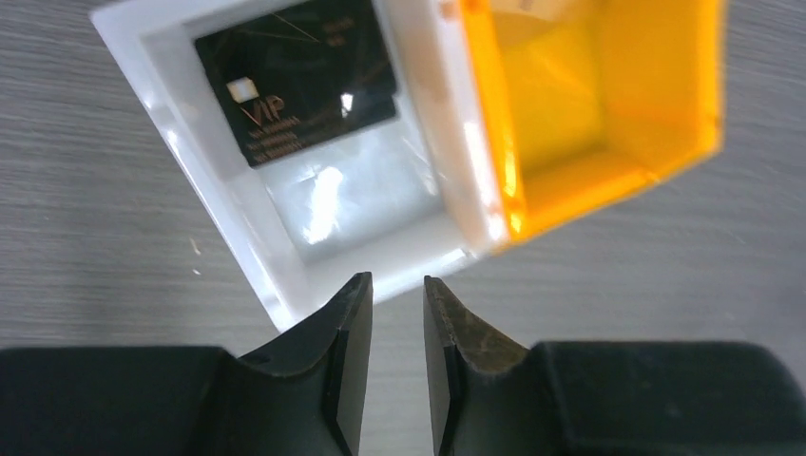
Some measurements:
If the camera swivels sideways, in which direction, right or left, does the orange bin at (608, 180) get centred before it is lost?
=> Right
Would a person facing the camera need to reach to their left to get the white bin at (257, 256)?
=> No
